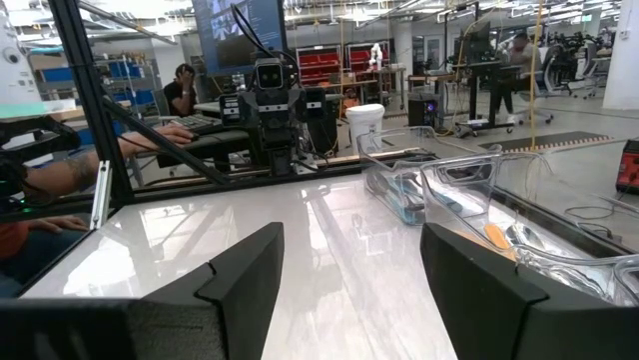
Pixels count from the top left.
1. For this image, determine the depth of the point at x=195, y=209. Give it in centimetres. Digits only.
67
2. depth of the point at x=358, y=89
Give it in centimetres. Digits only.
499
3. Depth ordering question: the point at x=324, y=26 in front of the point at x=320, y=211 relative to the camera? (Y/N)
N.
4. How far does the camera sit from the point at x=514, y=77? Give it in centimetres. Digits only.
438
